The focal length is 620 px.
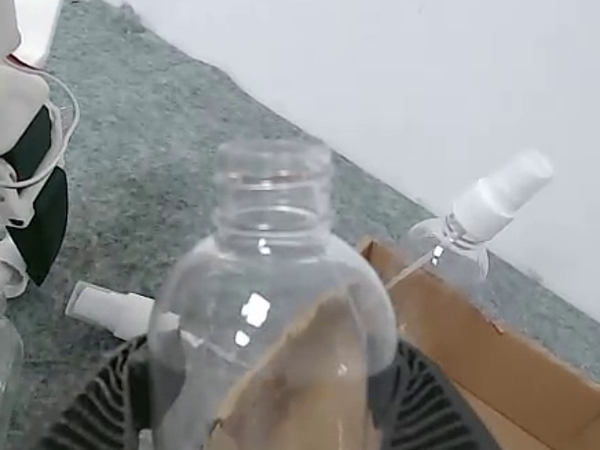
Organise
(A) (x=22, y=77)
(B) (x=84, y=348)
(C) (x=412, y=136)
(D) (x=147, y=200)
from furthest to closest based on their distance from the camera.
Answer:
(C) (x=412, y=136)
(D) (x=147, y=200)
(B) (x=84, y=348)
(A) (x=22, y=77)

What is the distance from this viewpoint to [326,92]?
49.0cm

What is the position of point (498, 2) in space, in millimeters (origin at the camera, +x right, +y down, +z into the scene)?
(128, -143, 403)

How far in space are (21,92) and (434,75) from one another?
0.991 feet

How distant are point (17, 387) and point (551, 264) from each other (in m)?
0.36

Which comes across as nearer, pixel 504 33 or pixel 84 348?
pixel 84 348

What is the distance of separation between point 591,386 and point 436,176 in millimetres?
202

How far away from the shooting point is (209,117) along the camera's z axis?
1.587 feet

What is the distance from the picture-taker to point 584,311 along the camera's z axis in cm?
45.4

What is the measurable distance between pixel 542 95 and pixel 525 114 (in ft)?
0.06

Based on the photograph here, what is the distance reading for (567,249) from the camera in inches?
17.61

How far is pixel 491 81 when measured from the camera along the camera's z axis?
1.397 feet

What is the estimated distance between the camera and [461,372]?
0.36m

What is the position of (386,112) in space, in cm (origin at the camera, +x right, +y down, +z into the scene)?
(6.5, -8.6, 47.3)

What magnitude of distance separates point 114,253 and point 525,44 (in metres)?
0.29

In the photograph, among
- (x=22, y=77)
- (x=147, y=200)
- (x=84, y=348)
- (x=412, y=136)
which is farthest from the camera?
(x=412, y=136)

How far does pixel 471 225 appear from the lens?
272 millimetres

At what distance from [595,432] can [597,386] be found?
0.078 feet

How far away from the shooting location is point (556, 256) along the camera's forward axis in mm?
452

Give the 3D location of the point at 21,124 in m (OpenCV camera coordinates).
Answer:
(-0.100, -0.036, 0.220)

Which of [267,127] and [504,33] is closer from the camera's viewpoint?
[504,33]

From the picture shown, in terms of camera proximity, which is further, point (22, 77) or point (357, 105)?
point (357, 105)

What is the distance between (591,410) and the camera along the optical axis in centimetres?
32.6
